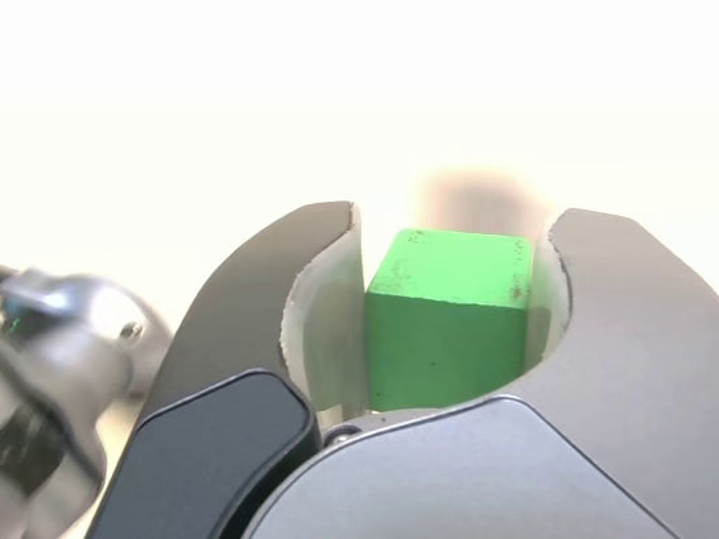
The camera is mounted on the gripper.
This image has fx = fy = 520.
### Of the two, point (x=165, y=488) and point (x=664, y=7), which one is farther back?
point (x=664, y=7)

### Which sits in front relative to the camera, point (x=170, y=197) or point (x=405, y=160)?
point (x=405, y=160)

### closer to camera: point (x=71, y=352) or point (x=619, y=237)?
point (x=619, y=237)

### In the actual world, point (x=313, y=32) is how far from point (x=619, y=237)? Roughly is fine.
0.19 m

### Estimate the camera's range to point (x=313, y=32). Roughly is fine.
0.23 m

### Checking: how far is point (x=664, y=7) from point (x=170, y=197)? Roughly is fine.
0.25 m

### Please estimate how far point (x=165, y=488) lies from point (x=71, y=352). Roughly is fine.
0.29 m

